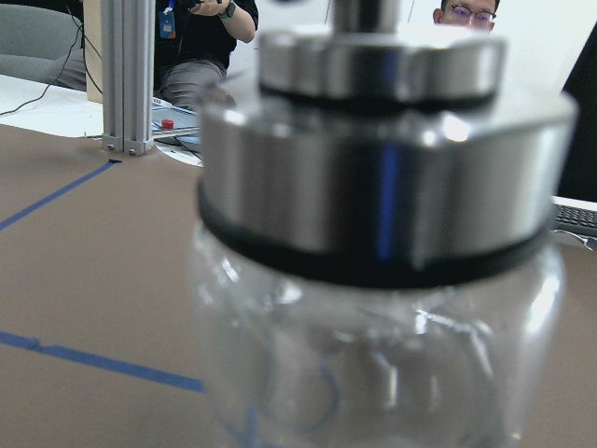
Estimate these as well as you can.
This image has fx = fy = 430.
Which is nearer to us in this shot, pixel (330, 41) or pixel (195, 320)?
Answer:
pixel (195, 320)
